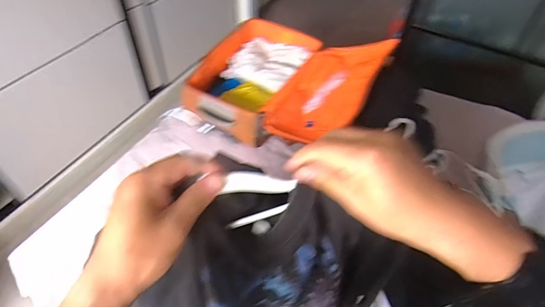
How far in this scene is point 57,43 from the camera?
1476mm

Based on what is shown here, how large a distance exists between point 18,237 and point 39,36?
2.801ft

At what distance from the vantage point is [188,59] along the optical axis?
2.17 m

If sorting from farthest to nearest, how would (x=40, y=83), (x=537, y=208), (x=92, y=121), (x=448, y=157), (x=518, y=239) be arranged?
1. (x=92, y=121)
2. (x=40, y=83)
3. (x=448, y=157)
4. (x=537, y=208)
5. (x=518, y=239)

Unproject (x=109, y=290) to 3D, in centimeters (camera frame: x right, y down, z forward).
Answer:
(-11.8, 9.9, 25.2)

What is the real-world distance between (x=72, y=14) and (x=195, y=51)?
80.3 cm

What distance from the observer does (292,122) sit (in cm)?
136.9

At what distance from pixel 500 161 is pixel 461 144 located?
14.11 inches

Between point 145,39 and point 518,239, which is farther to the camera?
point 145,39

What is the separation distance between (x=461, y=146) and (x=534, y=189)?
0.52 m

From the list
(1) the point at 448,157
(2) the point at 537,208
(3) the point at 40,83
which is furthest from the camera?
(3) the point at 40,83

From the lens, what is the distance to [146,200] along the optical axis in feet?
0.93

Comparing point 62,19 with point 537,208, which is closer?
point 537,208

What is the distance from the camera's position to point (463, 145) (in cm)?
161.4

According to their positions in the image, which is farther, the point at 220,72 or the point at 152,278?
the point at 220,72

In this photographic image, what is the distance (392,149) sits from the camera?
0.903ft

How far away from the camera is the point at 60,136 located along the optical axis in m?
1.61

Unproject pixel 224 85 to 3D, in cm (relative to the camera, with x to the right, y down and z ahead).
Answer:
(-21.9, -31.1, 159.5)

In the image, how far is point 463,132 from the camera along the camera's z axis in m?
1.61

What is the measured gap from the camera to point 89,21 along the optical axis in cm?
154.7

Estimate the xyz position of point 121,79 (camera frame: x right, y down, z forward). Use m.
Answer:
(-0.769, -0.377, 1.773)

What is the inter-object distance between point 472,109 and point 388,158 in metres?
1.51

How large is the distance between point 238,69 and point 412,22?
4.000 ft
